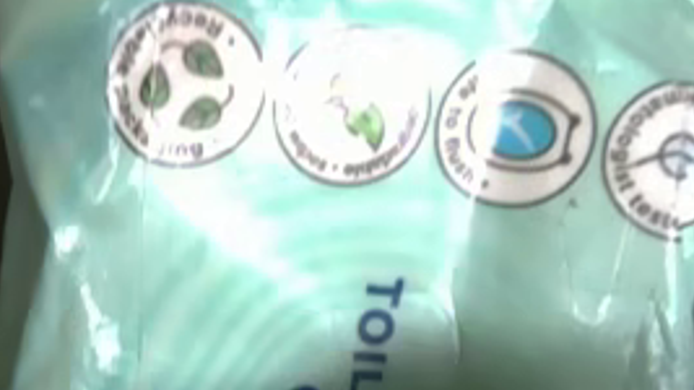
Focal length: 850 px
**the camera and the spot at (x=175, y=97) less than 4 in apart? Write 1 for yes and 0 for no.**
1

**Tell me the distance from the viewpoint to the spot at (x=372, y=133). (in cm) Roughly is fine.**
I'd estimate 7 cm.

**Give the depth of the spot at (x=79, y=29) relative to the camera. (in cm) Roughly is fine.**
6 cm or so.

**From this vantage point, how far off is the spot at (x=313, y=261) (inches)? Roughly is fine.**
The spot at (x=313, y=261) sits about 3 in away.

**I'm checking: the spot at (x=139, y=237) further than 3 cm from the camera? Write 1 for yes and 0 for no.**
1

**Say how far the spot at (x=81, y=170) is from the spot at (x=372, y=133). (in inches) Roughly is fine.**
It's about 1 in.

